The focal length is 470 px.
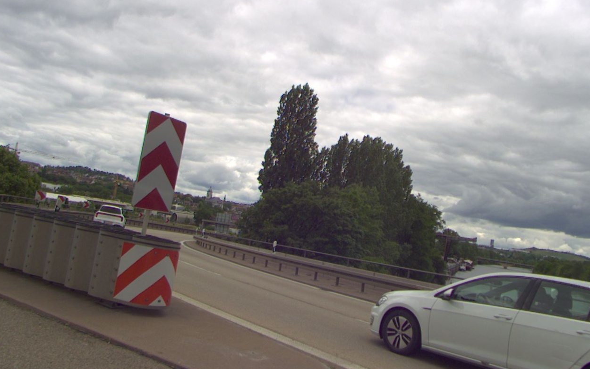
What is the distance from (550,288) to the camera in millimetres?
5499

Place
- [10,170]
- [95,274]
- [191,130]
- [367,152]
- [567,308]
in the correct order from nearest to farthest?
[567,308]
[95,274]
[191,130]
[10,170]
[367,152]

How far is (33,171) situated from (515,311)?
1677 inches

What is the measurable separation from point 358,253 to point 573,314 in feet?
118

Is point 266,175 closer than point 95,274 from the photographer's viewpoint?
No

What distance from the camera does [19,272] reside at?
725 cm

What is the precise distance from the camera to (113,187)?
19.2ft

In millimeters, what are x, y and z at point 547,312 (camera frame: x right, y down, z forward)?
(3059, 1485, 5478)

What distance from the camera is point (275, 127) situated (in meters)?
48.3

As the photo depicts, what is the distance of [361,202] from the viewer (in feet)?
173

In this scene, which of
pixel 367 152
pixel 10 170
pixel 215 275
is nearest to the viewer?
pixel 215 275

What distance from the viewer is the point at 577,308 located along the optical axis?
5.27 metres

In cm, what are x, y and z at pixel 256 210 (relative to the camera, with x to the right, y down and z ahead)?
(-336, 218, 4074)

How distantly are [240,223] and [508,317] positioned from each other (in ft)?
128

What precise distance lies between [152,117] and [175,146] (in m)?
0.49

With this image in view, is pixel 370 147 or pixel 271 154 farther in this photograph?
pixel 370 147

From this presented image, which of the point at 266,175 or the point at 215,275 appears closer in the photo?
the point at 215,275

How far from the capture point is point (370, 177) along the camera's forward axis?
69.6 meters

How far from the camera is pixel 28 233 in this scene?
6862 mm

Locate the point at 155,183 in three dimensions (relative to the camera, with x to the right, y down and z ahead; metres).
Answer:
(-1.81, 0.00, 6.09)

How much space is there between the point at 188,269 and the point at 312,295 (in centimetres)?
397

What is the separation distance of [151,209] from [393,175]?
241 ft

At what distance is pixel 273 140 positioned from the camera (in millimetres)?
48288
